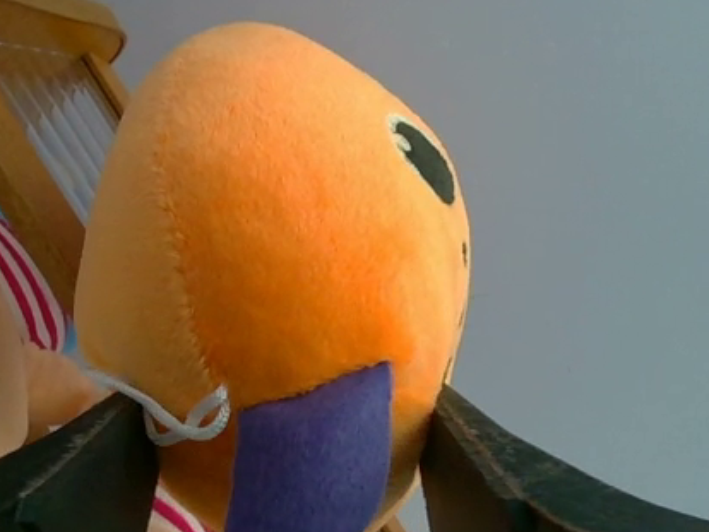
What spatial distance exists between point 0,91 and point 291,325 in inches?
5.87

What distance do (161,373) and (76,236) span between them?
3.69 inches

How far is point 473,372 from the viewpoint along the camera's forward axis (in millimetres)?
436

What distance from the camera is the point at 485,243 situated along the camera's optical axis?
0.378 metres

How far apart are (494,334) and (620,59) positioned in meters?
0.171

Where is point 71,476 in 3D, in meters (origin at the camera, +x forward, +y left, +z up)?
(0.087, 0.039, -0.029)

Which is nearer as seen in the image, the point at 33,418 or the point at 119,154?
the point at 119,154

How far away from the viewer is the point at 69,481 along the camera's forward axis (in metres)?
0.086

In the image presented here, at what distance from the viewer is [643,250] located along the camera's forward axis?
0.392 meters

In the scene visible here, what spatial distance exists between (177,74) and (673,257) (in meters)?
0.352

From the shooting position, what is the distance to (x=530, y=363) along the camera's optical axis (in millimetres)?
436

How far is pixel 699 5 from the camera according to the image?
31.6cm

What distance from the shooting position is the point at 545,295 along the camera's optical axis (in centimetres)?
40.4

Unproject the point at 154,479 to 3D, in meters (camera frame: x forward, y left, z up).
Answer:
(0.129, 0.040, -0.043)

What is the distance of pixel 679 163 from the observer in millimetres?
361

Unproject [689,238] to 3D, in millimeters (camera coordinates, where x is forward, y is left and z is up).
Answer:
(390, -188, 15)

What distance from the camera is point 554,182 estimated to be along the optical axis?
1.184 ft

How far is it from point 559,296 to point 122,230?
1.099 ft

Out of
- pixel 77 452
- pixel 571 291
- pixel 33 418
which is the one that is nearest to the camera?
pixel 77 452

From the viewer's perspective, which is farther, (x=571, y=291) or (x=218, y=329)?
(x=571, y=291)

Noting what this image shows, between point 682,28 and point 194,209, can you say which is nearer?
point 194,209

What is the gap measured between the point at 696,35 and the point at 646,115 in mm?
40

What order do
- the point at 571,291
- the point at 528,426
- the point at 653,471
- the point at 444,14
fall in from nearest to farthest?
the point at 444,14
the point at 571,291
the point at 528,426
the point at 653,471
